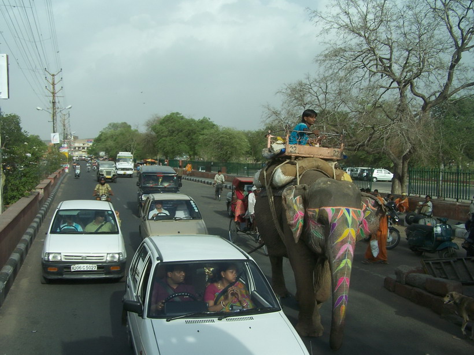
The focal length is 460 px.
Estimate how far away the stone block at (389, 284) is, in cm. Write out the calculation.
Edge pixels: (392, 277), (388, 290)
True size ≈ 26.2 cm
Size in the image = √((392 − 388)² + (290 − 277)²) = 14 px
Depth = focal length × true size / size in the image = 460 × 26.2 / 14 = 860.9 cm
